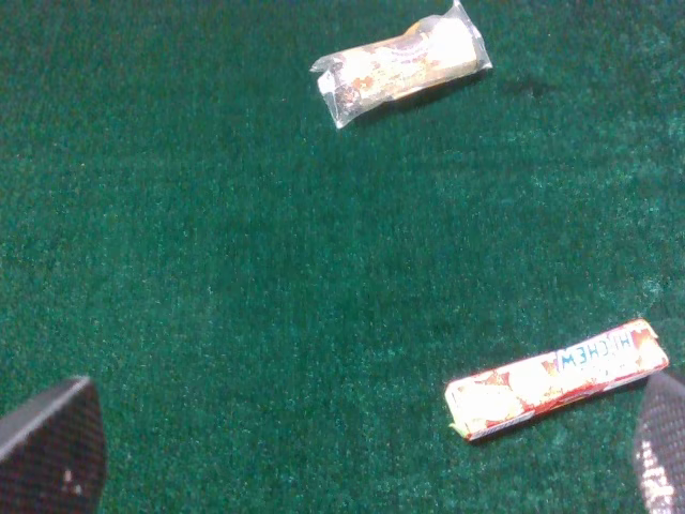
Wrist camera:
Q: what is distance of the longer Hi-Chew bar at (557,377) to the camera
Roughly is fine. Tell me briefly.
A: It's roughly 36 cm from the lens.
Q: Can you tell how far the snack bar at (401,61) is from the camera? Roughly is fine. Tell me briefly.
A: The depth is 47 cm.
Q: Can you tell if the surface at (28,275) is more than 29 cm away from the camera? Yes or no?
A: Yes
